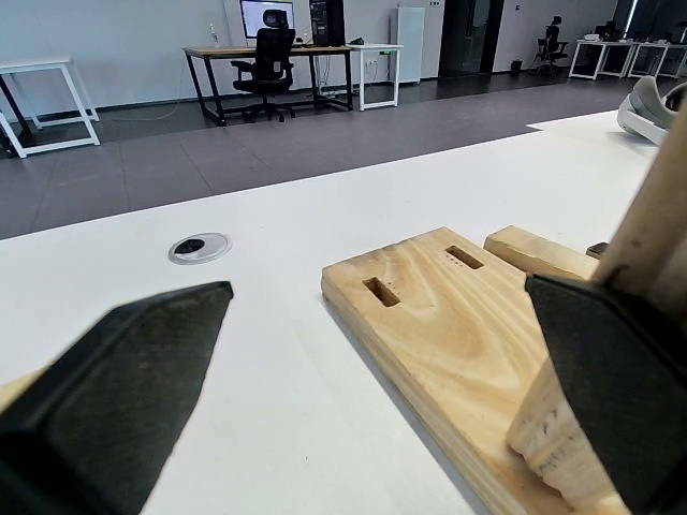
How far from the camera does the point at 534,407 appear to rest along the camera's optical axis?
133mm

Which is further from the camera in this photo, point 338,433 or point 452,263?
point 452,263

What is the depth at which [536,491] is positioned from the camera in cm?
13.7

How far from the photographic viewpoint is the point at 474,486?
156 mm

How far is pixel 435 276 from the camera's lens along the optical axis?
0.815ft

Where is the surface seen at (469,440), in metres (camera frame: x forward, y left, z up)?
(0.152, -0.053, -0.078)

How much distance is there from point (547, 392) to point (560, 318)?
0.217 ft

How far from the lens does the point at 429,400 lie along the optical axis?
0.558ft

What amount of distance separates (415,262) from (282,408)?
146 millimetres

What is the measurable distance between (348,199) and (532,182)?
10.78 inches

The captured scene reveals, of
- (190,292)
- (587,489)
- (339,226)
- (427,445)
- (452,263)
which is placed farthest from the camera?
(339,226)

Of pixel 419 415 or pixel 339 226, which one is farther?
pixel 339 226

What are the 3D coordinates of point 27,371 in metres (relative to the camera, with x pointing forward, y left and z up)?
(0.219, 0.225, -0.066)

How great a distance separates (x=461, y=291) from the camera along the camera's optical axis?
23.5cm

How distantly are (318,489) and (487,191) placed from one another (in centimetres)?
42.2

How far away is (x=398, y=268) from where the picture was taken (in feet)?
0.840

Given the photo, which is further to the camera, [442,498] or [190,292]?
[442,498]

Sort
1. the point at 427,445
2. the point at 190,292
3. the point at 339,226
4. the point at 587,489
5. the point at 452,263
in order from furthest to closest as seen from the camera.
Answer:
the point at 339,226 > the point at 452,263 > the point at 427,445 > the point at 587,489 > the point at 190,292

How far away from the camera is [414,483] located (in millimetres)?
163

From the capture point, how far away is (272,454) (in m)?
0.173

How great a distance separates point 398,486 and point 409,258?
16.2 centimetres

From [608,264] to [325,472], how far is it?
15.6 cm

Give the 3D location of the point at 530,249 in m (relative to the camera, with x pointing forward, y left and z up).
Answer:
(0.275, -0.147, 0.021)
